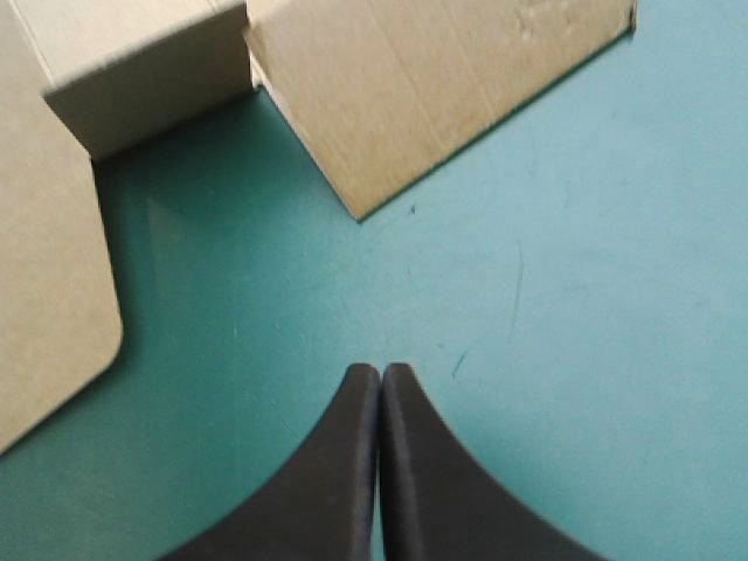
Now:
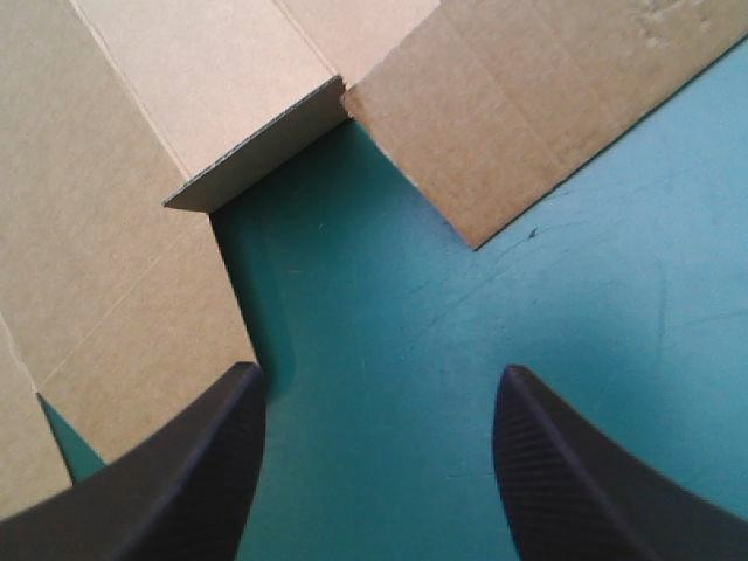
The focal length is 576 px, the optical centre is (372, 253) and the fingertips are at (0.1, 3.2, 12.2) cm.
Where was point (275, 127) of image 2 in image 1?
[175, 41]
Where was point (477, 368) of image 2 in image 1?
[348, 336]
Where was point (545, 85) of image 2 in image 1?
[433, 60]
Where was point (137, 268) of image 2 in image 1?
[4, 217]
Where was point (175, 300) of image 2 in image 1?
[40, 253]
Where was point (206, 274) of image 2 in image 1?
[79, 226]
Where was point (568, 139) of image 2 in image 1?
[450, 118]
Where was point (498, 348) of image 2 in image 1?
[370, 317]
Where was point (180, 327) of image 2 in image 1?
[40, 282]
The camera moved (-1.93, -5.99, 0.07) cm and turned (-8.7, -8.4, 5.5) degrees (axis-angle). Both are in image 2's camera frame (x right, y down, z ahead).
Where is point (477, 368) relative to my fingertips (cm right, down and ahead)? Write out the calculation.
Match in image 1: (348, 336)
Lens distortion: small
Without the rotation = (348, 336) rotated by (8.7, 8.4, -5.5) degrees = (436, 246)
Parallax in y = 246 − 368 = -122 px
Pixels from centre = 246 − 253 = -7 px
Depth = (focal length × move down − pixels from centre × move ahead) / parallax = (576 × (-5.99) − (-7) × 0.07) / (-122) = (-3450.24 − (-0.49)) / (-122) = -3449.75 / (-122) = 28.3 cm
Right of the camera = (x − centre x) × depth / focal length = (477 − 372) × 28.3 / 576 = 5.2 cm
Down from the camera = (y − centre y) × depth / focal length = (368 − 253) × 28.3 / 576 = 5.7 cm
Offset = (right, down, depth) − fingertips = (5.2, 5.7, 28.3) − (0.1, 3.2, 12.2) = (5.1, 2.5, 16.1) cm
Between the fingers? no
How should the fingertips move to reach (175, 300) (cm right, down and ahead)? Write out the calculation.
Match in image 1: (40, 253)
Lens distortion: small
Without the rotation = (40, 253) rotated by (8.7, 8.4, -5.5) degrees = (140, 194)
Parallax in y = 194 − 300 = -106 px
Pixels from centre = 194 − 253 = -59 px
Depth = (focal length × move down − pixels from centre × move ahead) / parallax = (576 × (-5.99) − (-59) × 0.07) / (-106) = (-3450.24 − (-4.13)) / (-106) = -3446.11 / (-106) = 32.5 cm
Right of the camera = (x − centre x) × depth / focal length = (175 − 372) × 32.5 / 576 = -11.1 cm
Down from the camera = (y − centre y) × depth / focal length = (300 − 253) × 32.5 / 576 = 2.7 cm
Offset = (right, down, depth) − fingertips = (-11.1, 2.7, 32.5) − (0.1, 3.2, 12.2) = (-11.2, -0.5, 20.3) cm
Between the fingers? no
